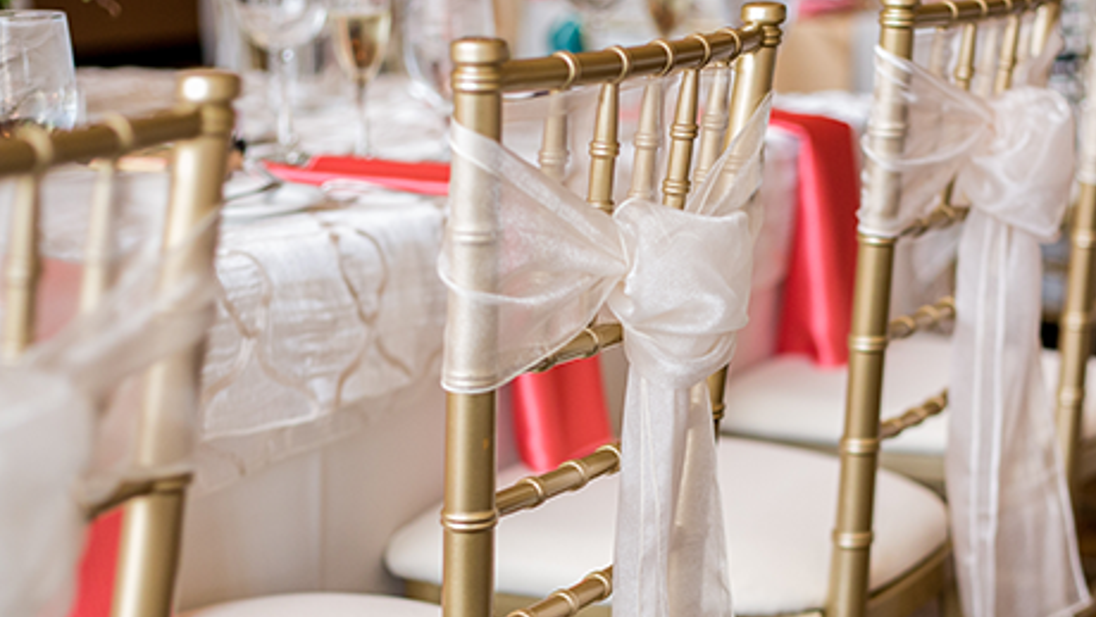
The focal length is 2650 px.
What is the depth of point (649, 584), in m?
1.929
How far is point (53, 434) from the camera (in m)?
1.470
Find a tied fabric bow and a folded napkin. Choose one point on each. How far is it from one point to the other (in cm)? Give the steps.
Tied fabric bow: at (997, 346), depth ≈ 236.6 cm
Folded napkin: at (368, 172), depth ≈ 232.5 cm
Gap across the image ≈ 57.7 cm
Depth gap = 236.6 - 232.5 = 4.1 cm
Total distance = √(gap across the image² + depth gap²) = √(57.7² + 4.1²) = 57.8 cm
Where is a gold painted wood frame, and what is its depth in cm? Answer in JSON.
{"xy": [1090, 303], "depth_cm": 252.9}
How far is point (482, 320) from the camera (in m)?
1.770
